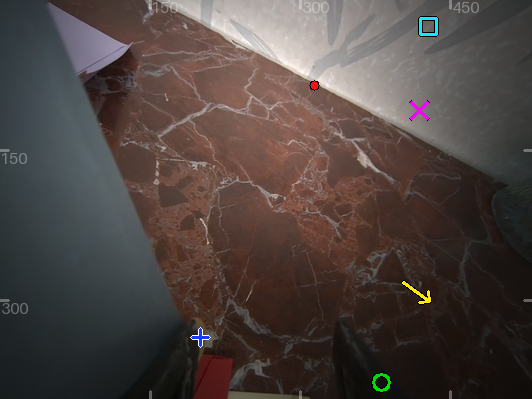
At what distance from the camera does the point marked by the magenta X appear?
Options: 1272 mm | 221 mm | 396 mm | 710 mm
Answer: 396 mm
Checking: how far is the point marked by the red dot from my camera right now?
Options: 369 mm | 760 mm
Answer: 369 mm
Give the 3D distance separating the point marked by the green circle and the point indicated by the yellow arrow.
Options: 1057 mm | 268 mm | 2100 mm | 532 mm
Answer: 268 mm
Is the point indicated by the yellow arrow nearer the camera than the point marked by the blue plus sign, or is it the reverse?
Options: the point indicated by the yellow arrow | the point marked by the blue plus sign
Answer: the point marked by the blue plus sign
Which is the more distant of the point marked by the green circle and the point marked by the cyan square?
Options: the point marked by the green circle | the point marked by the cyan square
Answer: the point marked by the cyan square
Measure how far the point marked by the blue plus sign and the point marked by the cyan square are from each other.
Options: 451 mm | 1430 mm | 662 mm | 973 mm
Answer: 451 mm
